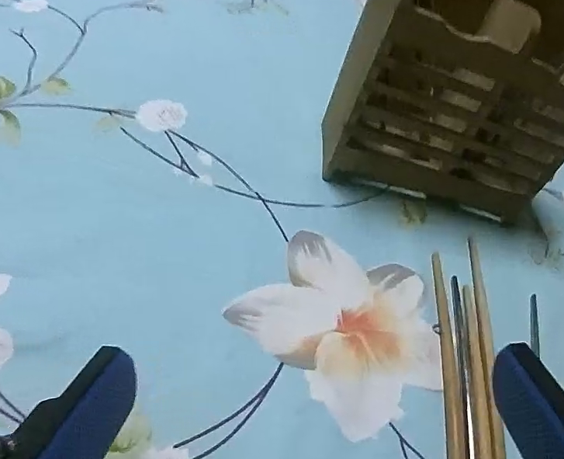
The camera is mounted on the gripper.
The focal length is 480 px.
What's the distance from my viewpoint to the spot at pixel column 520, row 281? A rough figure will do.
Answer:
28 centimeters
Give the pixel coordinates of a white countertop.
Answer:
white countertop not found
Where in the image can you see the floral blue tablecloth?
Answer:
column 102, row 189
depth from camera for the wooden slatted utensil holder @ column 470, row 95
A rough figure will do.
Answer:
24 centimeters
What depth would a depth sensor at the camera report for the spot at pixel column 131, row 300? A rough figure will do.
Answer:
20 centimeters
